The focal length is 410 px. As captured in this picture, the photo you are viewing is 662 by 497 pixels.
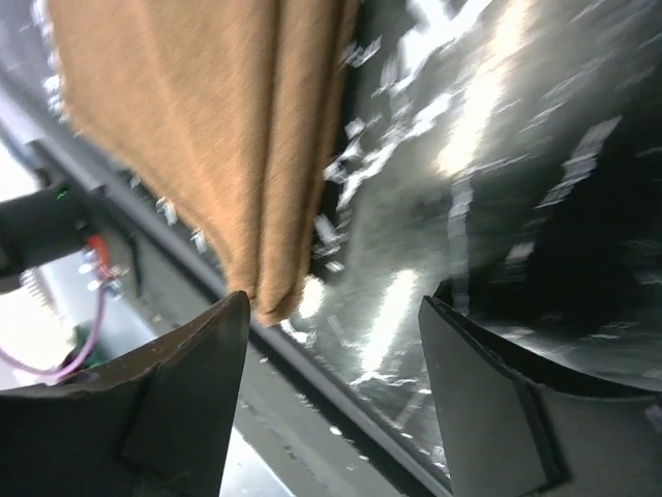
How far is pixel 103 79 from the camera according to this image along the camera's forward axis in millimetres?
254

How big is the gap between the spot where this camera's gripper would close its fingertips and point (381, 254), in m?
0.028

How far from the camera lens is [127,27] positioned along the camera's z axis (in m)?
0.212

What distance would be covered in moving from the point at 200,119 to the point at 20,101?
0.340m

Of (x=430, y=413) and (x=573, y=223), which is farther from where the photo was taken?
(x=430, y=413)

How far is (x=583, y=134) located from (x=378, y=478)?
20.4cm

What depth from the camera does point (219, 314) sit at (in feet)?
0.398

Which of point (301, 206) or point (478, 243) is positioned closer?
point (478, 243)

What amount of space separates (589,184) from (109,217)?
353 millimetres

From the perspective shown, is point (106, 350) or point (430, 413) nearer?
point (430, 413)

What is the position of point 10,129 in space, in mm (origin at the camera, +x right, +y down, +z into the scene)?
(-376, -143, 465)

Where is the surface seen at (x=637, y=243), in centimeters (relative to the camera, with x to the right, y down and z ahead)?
(7.5, -0.2, 9.9)

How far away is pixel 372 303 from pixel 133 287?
0.279 meters

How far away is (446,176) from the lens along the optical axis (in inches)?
4.96

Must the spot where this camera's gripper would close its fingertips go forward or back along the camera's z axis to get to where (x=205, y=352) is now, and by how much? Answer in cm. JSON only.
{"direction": "back", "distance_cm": 4.7}

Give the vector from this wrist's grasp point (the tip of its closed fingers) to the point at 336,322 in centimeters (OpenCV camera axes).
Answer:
(0.2, 1.4, 4.5)

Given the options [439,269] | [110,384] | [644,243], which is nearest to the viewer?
[110,384]

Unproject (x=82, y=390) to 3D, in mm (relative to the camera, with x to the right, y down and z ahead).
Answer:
(-40, 22, 64)

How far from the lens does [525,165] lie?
0.109 m

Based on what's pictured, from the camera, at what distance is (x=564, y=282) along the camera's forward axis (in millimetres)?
115

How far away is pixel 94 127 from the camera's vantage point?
28.3 cm

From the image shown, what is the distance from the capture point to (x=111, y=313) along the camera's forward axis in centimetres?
48.1

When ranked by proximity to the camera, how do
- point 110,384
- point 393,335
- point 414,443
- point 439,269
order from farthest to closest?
point 414,443, point 393,335, point 439,269, point 110,384

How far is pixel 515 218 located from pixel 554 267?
0.058ft

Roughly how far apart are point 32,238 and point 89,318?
0.291 m

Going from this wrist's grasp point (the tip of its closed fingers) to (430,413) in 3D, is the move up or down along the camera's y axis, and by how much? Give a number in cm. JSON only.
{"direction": "down", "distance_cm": 5.0}

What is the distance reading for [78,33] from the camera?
25.7 centimetres
